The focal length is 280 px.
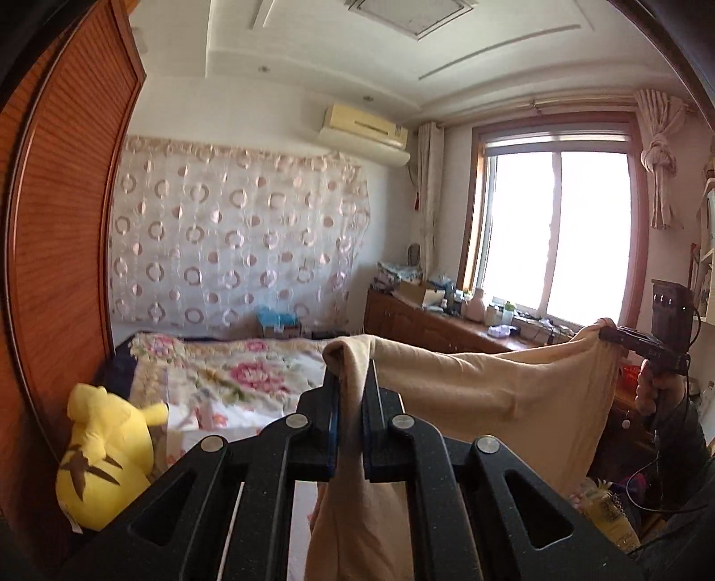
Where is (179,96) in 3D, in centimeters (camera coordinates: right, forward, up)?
(-134.2, 140.2, 160.7)

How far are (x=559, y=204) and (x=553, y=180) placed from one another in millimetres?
190

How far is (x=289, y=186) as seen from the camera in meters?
2.022

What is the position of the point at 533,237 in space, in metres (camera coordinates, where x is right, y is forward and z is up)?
(1.318, 1.631, 0.457)

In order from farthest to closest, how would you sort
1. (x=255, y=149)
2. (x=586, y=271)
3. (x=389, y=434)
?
1. (x=255, y=149)
2. (x=586, y=271)
3. (x=389, y=434)

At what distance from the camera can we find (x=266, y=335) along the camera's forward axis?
1.967m

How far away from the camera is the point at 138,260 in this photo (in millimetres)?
1595

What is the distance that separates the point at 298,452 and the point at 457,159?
2543 millimetres

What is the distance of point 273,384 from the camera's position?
3.752ft

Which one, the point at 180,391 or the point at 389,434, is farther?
the point at 180,391

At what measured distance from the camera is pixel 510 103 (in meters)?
1.423

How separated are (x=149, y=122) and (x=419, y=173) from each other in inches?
93.15

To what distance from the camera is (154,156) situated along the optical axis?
4.766ft

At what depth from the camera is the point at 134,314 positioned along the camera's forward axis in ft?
5.411

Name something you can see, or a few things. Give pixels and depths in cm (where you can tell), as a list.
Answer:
- cluttered wooden dresser (447,322): 175.5 cm
- yellow plush toy (107,447)
- beige garment (492,393)
- floral quilt (233,380): 109.7 cm

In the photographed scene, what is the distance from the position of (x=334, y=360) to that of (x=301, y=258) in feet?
7.147

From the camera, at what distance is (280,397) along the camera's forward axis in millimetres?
1052
